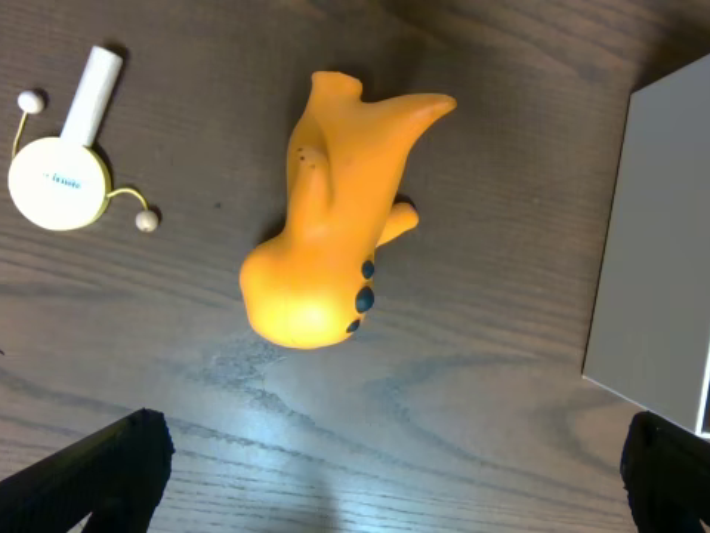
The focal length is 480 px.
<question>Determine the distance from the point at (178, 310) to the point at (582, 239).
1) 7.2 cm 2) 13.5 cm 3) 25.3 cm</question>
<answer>3</answer>
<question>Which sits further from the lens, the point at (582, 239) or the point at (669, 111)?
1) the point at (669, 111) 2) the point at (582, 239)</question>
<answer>2</answer>
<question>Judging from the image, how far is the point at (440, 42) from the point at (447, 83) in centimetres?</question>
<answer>2.5 cm.</answer>
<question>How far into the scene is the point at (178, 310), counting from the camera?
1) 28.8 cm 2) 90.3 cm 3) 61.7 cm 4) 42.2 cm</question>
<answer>1</answer>
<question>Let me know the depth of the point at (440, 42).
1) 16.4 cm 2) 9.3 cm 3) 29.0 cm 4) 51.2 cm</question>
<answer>3</answer>
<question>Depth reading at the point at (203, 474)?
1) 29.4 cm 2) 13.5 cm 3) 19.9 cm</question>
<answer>1</answer>
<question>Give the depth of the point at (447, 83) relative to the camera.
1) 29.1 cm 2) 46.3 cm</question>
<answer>1</answer>
